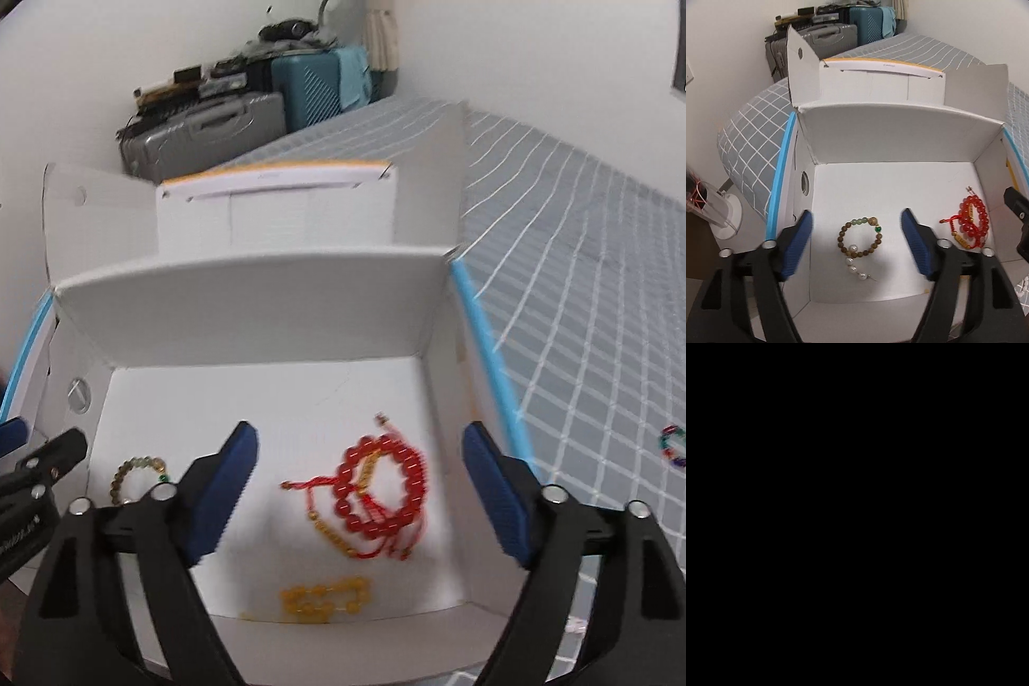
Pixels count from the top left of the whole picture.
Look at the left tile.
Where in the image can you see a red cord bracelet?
[382, 491]

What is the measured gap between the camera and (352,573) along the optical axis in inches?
7.33

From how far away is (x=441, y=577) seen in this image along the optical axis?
181 mm

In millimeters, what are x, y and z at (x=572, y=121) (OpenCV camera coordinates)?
(714, -714, 657)

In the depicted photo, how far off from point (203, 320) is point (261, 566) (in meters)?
0.19

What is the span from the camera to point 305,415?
26.4 centimetres

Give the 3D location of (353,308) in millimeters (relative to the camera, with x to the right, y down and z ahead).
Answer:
(7, -26, 245)

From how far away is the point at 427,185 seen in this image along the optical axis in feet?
0.88

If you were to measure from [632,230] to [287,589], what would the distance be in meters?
0.91

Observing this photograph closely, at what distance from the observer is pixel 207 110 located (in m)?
0.63

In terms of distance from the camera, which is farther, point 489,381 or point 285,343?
point 285,343

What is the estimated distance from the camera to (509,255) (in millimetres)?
419

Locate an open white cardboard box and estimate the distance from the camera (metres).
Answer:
[249, 295], 0.228 metres

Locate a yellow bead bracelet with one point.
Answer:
(326, 599)

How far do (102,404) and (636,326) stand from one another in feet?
2.25

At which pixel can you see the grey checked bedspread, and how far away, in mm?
(592, 263), 424 mm

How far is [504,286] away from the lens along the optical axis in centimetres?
37.0

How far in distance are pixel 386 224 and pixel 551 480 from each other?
14.09 inches

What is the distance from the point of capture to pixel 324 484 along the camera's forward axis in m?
0.23

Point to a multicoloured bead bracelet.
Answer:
[677, 446]

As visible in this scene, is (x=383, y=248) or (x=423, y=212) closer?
(x=383, y=248)

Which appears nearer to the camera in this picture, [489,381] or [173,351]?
[489,381]
